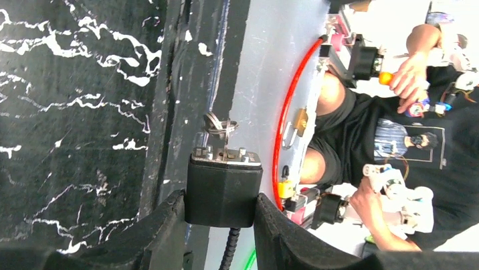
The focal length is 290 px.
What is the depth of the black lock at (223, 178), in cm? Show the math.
Real size ≈ 3.5 cm
Edge pixels: (219, 226), (227, 150)
Apparent size = sqrt((227 - 219)^2 + (226 - 150)^2) = 76 px
Depth = focal length * real size / apparent size = 290 * 3.5 / 76 = 13.4 cm
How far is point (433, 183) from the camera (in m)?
1.00
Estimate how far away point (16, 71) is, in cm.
19.1
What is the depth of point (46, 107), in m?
0.21
